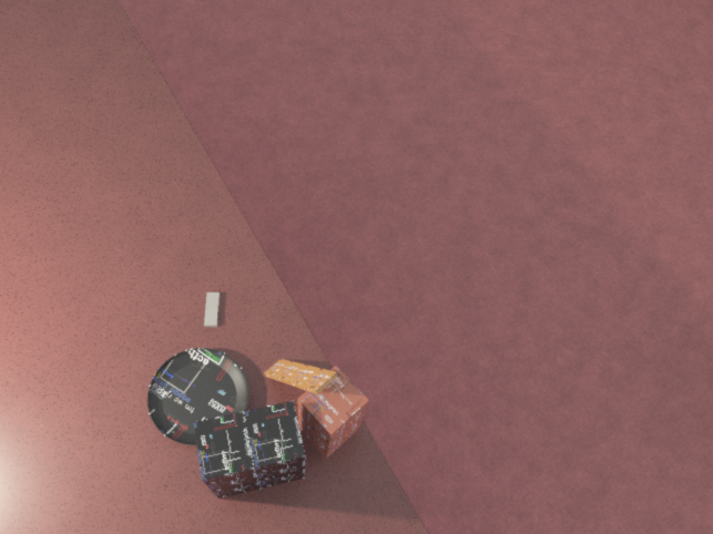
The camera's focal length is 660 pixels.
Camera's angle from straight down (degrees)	27
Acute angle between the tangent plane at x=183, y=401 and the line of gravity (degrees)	90
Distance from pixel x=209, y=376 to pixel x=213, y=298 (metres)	0.15
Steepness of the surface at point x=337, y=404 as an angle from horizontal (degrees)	0
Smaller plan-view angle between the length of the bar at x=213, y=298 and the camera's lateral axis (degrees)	89
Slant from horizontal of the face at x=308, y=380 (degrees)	60
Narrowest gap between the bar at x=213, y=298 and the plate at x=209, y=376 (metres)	0.05
